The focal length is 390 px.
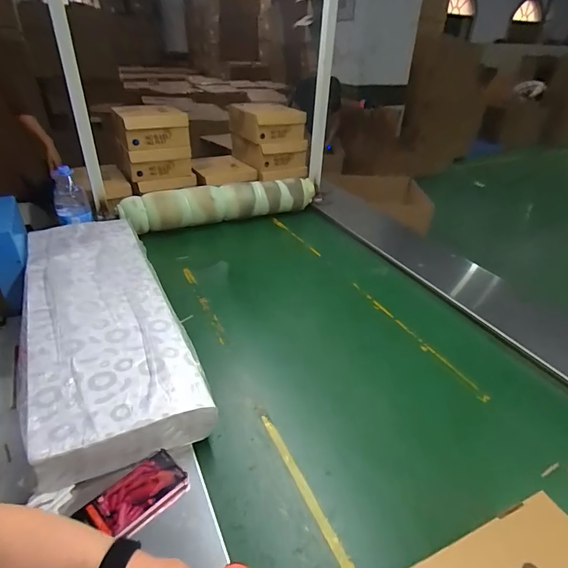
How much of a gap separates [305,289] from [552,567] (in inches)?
33.13

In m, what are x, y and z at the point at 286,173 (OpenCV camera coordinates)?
(0.013, -0.487, 1.725)

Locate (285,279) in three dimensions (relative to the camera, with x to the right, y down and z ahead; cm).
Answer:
(0.4, -1.6, 124.2)

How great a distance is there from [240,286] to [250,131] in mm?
703

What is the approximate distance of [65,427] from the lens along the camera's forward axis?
61.8 centimetres

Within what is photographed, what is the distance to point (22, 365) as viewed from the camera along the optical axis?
731 millimetres

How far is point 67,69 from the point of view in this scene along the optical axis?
1.06 m

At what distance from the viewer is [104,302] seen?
891 mm

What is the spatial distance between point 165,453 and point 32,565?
0.35 meters

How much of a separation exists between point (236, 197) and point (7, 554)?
1.26m

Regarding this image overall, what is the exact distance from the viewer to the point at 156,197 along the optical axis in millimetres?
1448

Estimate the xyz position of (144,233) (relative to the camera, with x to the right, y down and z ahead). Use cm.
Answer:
(-49.9, -18.0, 139.3)

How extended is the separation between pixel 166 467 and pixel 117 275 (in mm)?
526

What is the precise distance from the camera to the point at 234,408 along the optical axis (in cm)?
80.3

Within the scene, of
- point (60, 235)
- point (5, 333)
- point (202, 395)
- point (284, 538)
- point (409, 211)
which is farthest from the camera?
point (409, 211)

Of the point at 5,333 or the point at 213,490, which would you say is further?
the point at 5,333

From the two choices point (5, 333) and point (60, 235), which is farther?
point (60, 235)

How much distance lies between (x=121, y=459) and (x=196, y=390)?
15.9 cm

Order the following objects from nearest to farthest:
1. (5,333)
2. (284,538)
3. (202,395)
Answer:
(284,538) < (202,395) < (5,333)

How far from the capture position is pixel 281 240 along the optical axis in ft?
4.84

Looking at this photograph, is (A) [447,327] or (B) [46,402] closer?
(B) [46,402]

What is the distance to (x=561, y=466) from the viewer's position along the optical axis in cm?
72.2

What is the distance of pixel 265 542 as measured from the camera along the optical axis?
23.49 inches
